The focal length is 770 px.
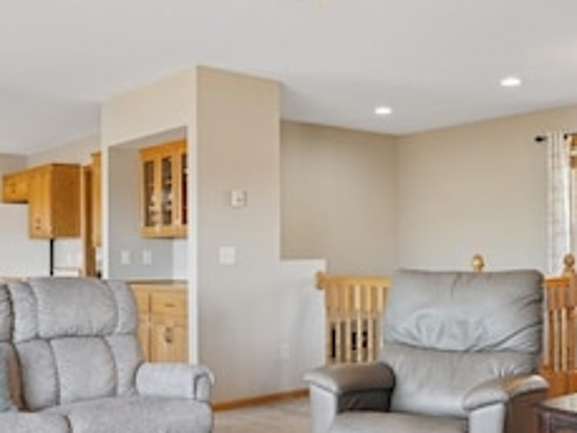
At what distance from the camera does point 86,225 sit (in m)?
8.86

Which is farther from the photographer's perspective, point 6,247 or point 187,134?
point 6,247

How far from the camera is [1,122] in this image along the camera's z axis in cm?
794

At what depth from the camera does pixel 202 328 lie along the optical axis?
18.1 ft

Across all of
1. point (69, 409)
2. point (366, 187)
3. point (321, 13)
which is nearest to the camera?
point (69, 409)

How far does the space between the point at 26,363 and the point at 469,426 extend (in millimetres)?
2104

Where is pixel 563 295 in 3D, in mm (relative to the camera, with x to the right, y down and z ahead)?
(1905, 554, 5270)

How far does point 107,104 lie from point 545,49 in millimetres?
3711

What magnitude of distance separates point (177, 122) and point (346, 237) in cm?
308

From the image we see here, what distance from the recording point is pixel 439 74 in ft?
19.3

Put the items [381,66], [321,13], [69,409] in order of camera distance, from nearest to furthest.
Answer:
[69,409]
[321,13]
[381,66]

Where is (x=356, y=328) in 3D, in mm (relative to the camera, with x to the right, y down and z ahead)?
(547, 900, 6115)

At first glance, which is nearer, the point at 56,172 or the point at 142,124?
the point at 142,124

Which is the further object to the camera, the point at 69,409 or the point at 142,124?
the point at 142,124

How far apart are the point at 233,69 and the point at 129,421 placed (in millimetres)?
2986

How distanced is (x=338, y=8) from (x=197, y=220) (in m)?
1.88

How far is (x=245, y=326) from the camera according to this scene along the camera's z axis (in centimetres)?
576

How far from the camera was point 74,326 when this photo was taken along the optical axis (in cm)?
395

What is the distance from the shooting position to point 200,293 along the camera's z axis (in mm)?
5507

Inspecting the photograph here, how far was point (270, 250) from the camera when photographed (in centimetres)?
592

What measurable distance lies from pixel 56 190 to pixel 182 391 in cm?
542

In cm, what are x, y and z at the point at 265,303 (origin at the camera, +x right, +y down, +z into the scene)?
(-17, 67, 589)

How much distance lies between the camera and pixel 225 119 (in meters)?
5.72
